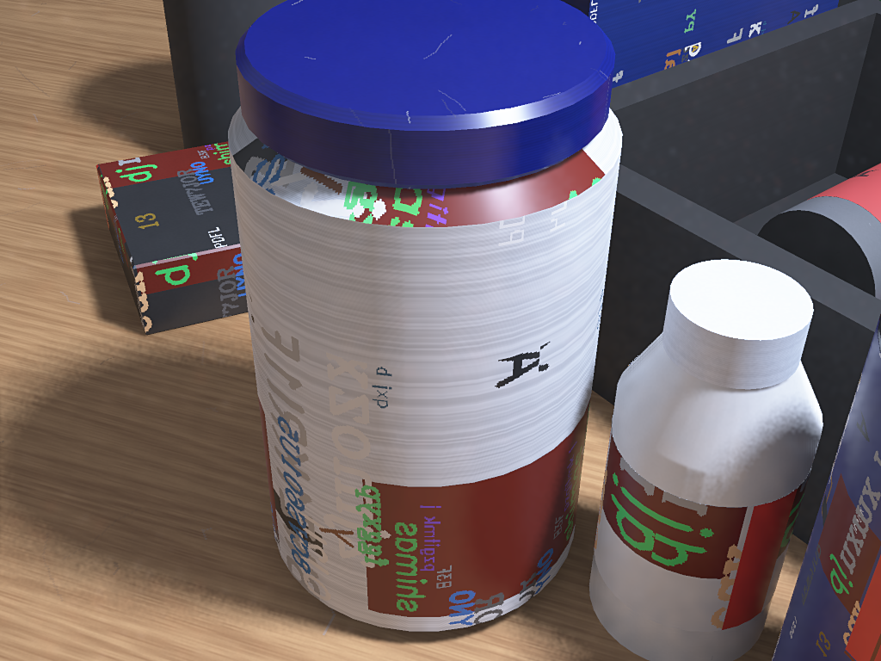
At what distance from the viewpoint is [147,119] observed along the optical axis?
51.6 cm

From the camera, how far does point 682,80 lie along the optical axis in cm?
37.7

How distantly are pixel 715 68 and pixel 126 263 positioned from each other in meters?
0.222

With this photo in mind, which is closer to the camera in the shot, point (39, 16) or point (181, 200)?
point (181, 200)

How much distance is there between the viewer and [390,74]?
208 millimetres

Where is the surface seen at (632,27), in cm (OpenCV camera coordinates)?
(7.4, -11.6, 41.5)

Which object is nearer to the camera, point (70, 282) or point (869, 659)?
point (869, 659)

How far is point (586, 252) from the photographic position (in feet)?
0.736

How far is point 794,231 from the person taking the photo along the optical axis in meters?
0.362

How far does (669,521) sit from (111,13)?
19.92 inches

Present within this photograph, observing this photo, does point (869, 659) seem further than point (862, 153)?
No

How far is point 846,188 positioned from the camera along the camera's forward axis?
368 millimetres

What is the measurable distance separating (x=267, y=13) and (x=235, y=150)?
0.033 meters

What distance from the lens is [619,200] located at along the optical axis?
31.4 centimetres

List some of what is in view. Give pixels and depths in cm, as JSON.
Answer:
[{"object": "bottle", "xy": [706, 466], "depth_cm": 23.2}]

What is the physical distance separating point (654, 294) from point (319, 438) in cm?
12.2

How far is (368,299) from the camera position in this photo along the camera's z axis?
0.213m

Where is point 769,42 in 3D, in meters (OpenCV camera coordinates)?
(0.123, -0.108, 0.405)
